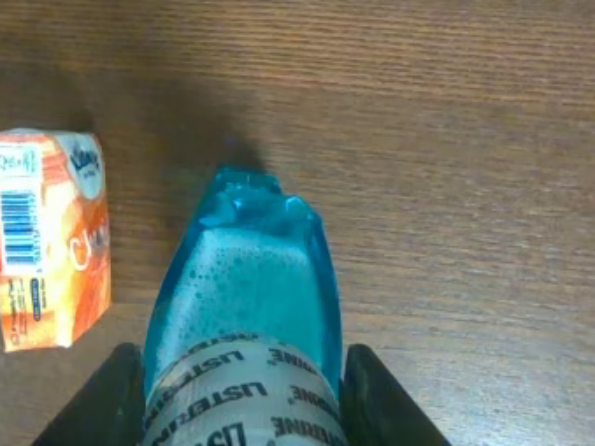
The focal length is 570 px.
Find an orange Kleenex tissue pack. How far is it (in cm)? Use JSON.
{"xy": [51, 236], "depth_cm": 19.2}
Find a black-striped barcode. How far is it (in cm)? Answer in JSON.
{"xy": [16, 201], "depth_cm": 19.1}
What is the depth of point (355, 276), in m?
0.235
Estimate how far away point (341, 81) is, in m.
0.232
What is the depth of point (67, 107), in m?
0.241
